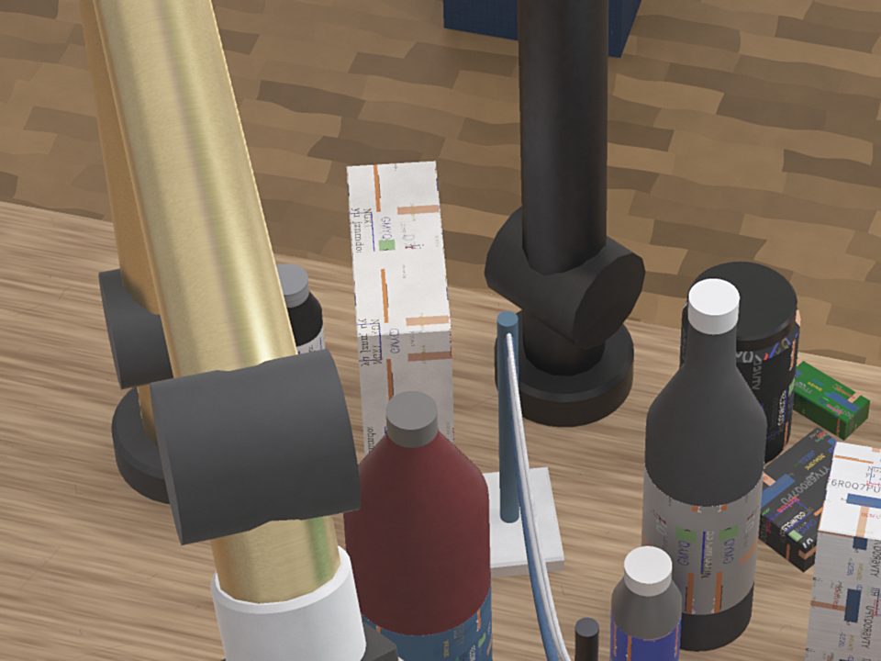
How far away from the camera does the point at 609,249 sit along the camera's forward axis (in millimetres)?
2079

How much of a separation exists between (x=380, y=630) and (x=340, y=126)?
6.097 ft

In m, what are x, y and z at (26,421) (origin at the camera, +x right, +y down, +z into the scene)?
(-0.297, 0.065, 2.179)

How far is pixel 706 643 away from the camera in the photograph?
2018 mm

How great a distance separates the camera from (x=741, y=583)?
78.25 inches

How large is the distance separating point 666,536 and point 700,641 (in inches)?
4.04

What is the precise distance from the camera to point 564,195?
2018 mm

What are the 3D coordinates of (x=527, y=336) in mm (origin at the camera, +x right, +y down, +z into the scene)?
(61, 4, 2144)

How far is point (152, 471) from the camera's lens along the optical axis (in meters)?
2.10

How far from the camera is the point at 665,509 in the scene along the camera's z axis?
6.338ft

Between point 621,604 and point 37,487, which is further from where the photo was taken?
point 37,487

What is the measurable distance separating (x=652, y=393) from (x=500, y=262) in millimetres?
166

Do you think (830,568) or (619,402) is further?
(619,402)

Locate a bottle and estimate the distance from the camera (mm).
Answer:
(646, 610), 1931 mm

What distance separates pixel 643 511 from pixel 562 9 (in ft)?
1.08

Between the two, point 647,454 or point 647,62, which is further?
point 647,62

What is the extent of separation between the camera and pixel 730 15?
12.400 ft

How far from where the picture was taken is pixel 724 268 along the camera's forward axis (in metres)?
2.08
